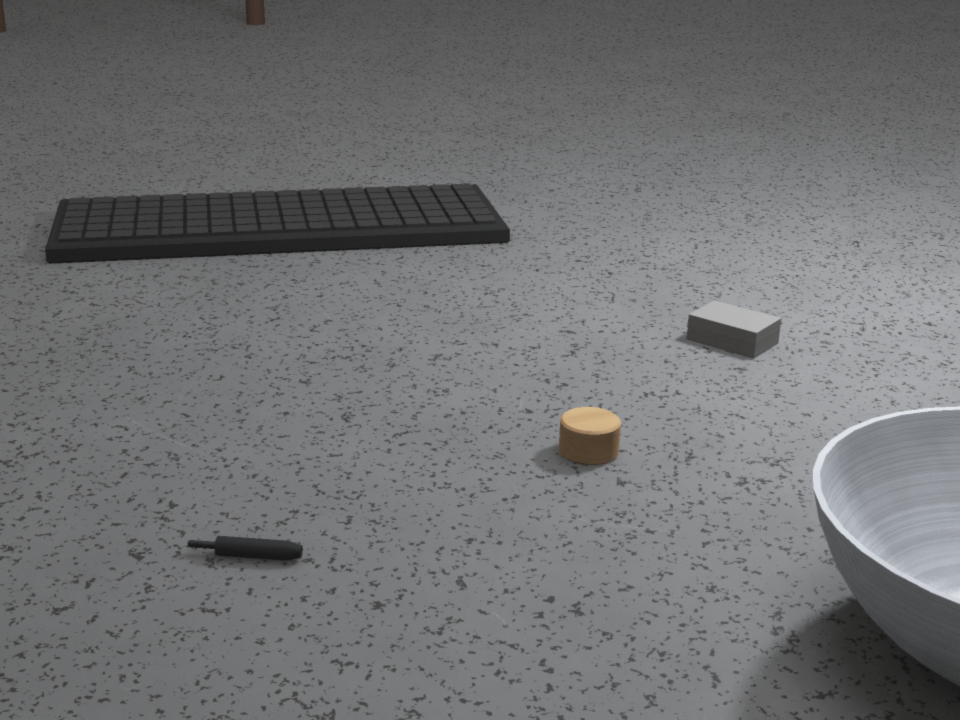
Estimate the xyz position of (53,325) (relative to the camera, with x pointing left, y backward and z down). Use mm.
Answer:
(285, -882, -23)

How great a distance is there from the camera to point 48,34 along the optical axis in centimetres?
191.6

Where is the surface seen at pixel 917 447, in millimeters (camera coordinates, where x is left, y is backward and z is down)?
(-206, -621, 41)

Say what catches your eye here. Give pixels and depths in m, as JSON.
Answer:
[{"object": "block", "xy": [733, 329], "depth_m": 0.856}, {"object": "cylinder", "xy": [589, 435], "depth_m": 0.704}]

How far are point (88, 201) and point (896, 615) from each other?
793mm

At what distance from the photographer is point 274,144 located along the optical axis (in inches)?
52.98

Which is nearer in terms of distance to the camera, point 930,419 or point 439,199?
point 930,419

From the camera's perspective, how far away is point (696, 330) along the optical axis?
0.874 m

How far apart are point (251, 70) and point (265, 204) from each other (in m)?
0.666

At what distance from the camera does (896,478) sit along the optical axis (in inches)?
24.26

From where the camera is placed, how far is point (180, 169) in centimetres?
125.0

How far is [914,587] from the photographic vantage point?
0.484 metres

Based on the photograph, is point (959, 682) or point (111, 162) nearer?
point (959, 682)

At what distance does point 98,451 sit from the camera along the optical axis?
716 mm

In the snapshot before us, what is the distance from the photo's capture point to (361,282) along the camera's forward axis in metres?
0.971

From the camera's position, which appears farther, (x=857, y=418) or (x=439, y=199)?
(x=439, y=199)

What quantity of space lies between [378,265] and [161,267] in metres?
0.163

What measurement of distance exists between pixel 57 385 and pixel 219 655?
11.98 inches
